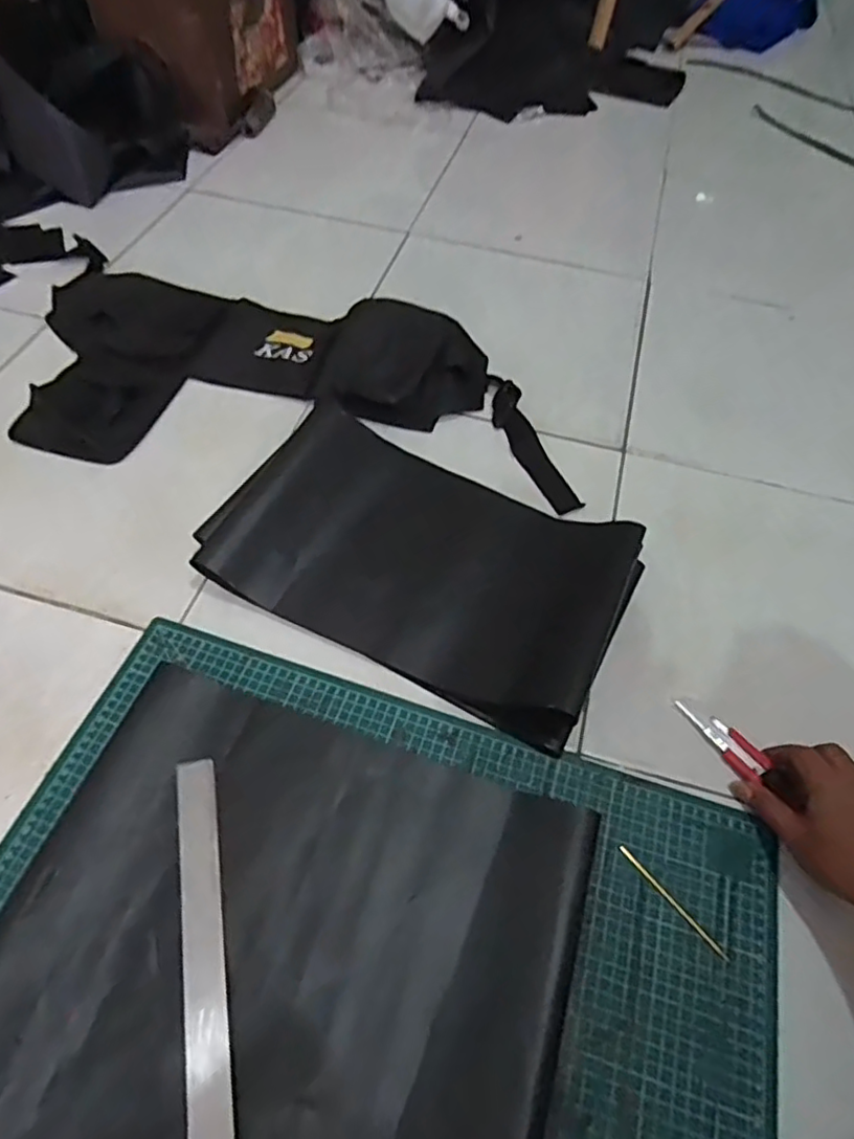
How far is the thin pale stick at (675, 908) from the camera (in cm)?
50.9
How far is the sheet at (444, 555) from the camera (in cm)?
65.4
